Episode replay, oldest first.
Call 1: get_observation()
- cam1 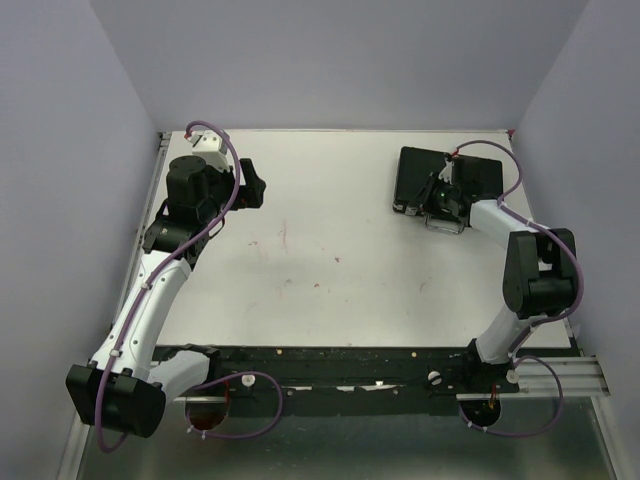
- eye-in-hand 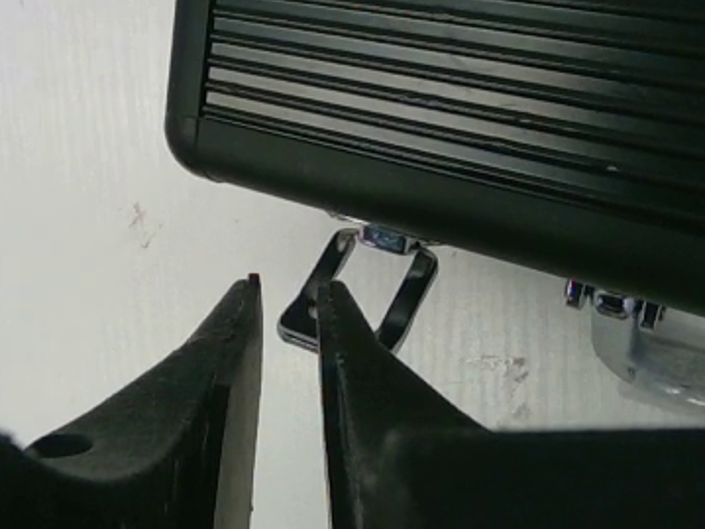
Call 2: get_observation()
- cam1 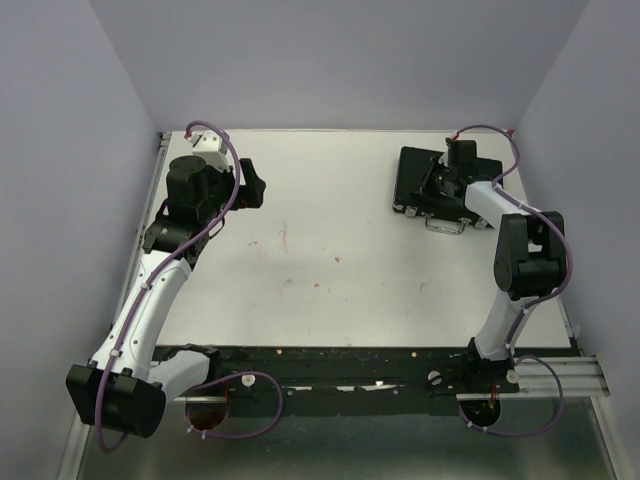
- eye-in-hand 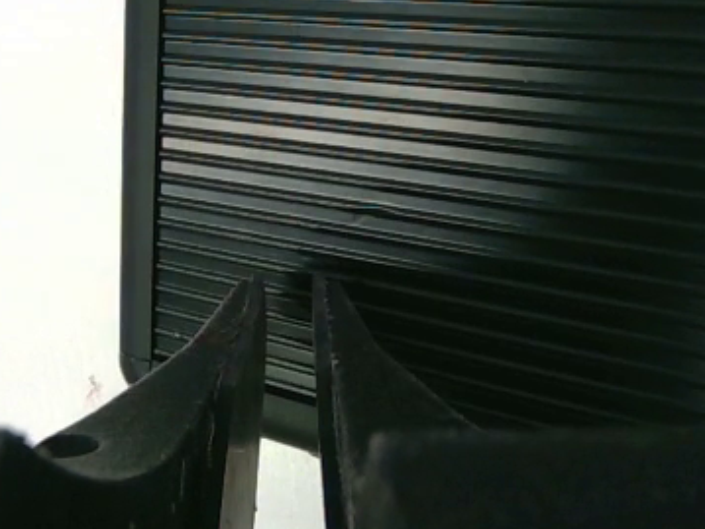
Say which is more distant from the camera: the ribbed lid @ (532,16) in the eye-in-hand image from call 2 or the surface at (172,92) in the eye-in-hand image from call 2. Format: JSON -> {"value": "surface at (172,92) in the eye-in-hand image from call 2"}
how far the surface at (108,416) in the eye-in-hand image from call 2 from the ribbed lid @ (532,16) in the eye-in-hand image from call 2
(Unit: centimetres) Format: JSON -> {"value_cm": 9.4}
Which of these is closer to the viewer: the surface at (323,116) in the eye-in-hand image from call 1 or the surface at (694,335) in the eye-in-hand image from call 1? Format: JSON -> {"value": "surface at (323,116) in the eye-in-hand image from call 1"}
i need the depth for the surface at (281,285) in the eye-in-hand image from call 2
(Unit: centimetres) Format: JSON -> {"value_cm": 16.1}
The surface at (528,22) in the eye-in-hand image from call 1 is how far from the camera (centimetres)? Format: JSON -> {"value_cm": 12.4}
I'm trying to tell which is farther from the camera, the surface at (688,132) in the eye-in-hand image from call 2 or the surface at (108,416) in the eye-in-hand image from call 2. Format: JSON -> {"value": "surface at (688,132) in the eye-in-hand image from call 2"}
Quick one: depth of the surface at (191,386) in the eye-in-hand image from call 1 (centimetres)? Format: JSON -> {"value_cm": 9.5}
